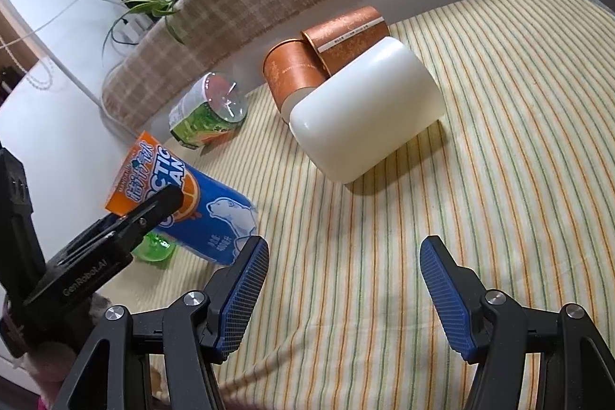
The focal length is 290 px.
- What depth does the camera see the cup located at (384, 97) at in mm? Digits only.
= 179
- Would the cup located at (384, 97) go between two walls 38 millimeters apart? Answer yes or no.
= No.
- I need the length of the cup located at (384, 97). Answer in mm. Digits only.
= 95
